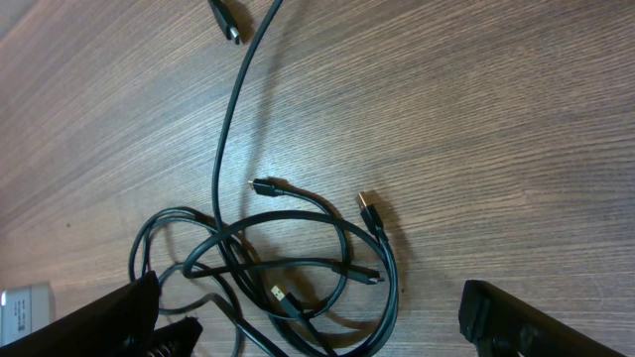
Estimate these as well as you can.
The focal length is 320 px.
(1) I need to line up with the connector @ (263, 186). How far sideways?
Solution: 1.8 inches left or so.
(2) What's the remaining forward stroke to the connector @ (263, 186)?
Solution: Approx. 7.0 inches.
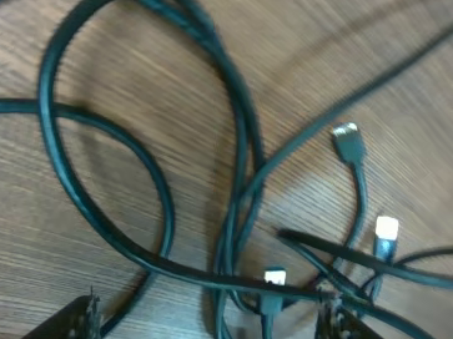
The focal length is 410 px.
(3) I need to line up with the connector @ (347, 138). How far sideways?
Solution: 3.0 inches right or so.
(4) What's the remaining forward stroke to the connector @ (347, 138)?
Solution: Approx. 5.7 inches.
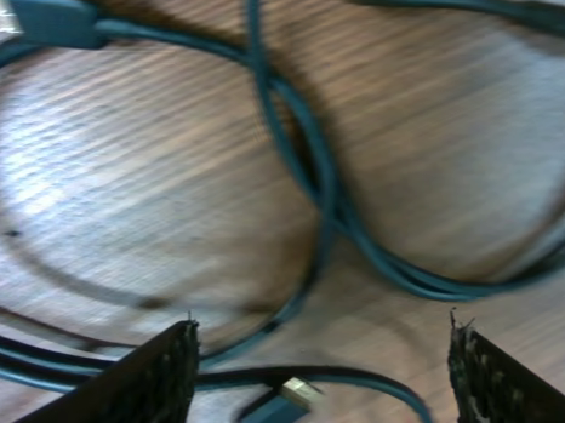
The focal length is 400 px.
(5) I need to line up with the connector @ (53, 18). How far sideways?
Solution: 2.9 inches left or so.
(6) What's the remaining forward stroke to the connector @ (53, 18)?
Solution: Approx. 1.8 inches.
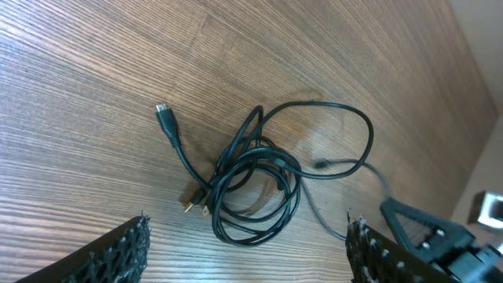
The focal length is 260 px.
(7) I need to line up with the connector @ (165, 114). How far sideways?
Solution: 3.3 inches left or so.
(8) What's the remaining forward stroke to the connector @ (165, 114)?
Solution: Approx. 6.5 inches.
